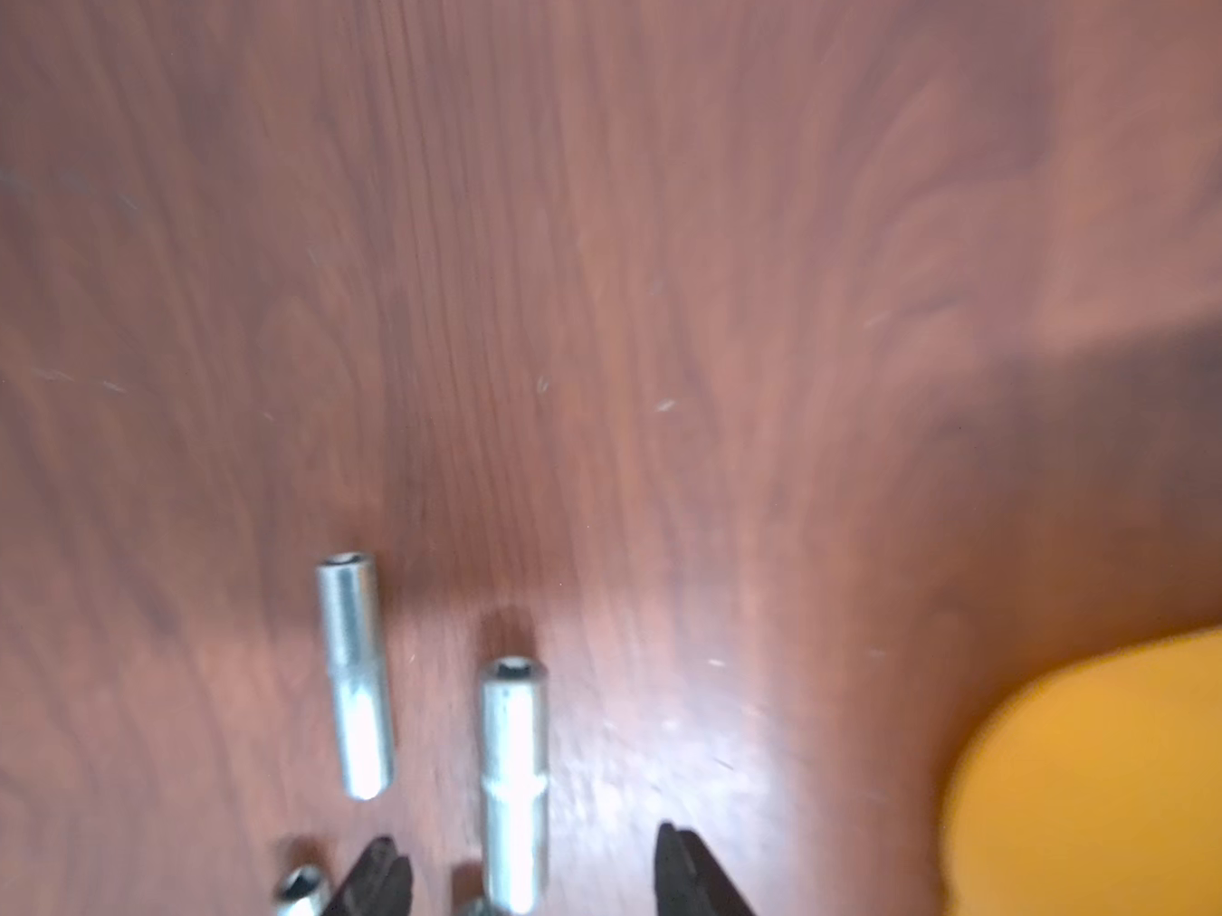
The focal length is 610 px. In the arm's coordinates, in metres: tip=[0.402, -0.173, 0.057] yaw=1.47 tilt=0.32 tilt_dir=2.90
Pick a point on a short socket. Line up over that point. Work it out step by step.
Short socket: pixel (512, 692)
Going straight down, the gripper lands at: (536, 734)
Error right in the image ≈ -0.005 m
Error up in the image ≈ 0.009 m
Image right, in the arm's axes = (cos(yaw), sin(yaw)) = (cos(1.47), sin(1.47)) = (0.101, 0.995)
Image up, in the arm's axes = (-sin(yaw), cos(yaw)) = (-0.995, 0.101)
Move = error right × image right + error up × image up = -0.005 × (0.101, 0.995) + 0.009 × (-0.995, 0.101) = (-0.009, -0.004) m
Goal = tip + move = (0.402, -0.173) + (-0.009, -0.004) = (0.393, -0.177) m
Distance to move = √((-0.009)² + (-0.004)²) = 0.010 m
Lined up already (within 0.02 m)? 0.010 < 0.02, so yes
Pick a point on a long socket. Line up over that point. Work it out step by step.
Long socket: pixel (349, 572)
Going straight down, the gripper lands at: (536, 734)
Error right in the image ≈ -0.037 m
Error up in the image ≈ 0.032 m
Image right, in the arm's axes = (cos(yaw), sin(yaw)) = (cos(1.47), sin(1.47)) = (0.101, 0.995)
Image up, in the arm's axes = (-sin(yaw), cos(yaw)) = (-0.995, 0.101)
Move = error right × image right + error up × image up = -0.037 × (0.101, 0.995) + 0.032 × (-0.995, 0.101) = (-0.036, -0.034) m
Goal = tip + move = (0.402, -0.173) + (-0.036, -0.034) = (0.366, -0.207) m
Distance to move = √((-0.036)² + (-0.034)²) = 0.050 m
Lined up already (within 0.02 m)? 0.050 ≥ 0.02, so no
